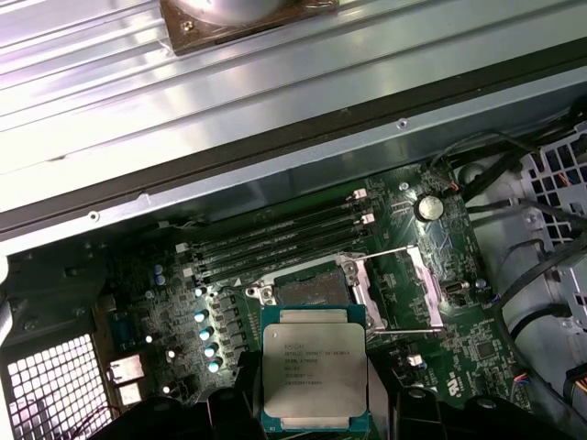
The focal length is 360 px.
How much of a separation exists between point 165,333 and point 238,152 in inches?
7.98

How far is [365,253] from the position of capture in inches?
11.75

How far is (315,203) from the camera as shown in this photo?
0.989 ft

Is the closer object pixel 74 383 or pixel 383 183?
pixel 74 383

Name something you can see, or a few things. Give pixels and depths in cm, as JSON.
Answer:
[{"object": "cpu cover", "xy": [404, 290], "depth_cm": 29.6}]

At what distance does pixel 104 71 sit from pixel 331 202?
0.779 feet

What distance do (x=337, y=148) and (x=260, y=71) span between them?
201 mm

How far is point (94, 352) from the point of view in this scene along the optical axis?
262mm

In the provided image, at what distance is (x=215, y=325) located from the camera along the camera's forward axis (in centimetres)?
29.6

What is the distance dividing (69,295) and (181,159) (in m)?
0.129

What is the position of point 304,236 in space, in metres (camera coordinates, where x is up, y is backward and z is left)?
(-0.010, -0.299, -0.010)

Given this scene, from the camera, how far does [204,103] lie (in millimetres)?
322

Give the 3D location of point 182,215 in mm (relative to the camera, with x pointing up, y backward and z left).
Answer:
(6, -259, 80)

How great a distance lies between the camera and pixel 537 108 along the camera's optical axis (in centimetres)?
21.9

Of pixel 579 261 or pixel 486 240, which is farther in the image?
pixel 486 240

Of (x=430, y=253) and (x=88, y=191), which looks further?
(x=430, y=253)

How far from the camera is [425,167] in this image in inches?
11.89

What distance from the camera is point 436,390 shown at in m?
0.290
